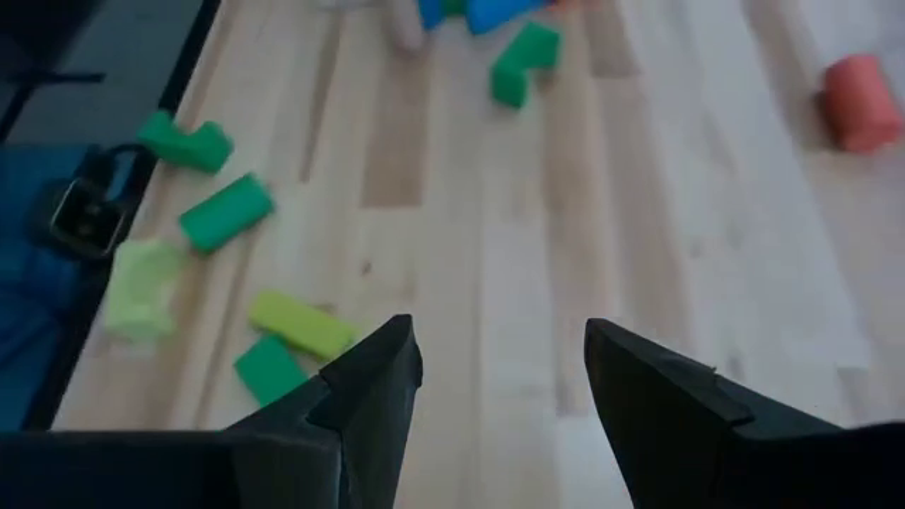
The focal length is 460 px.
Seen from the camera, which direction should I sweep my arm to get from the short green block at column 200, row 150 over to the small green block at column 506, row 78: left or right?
right
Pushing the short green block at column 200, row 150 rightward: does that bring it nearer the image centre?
yes
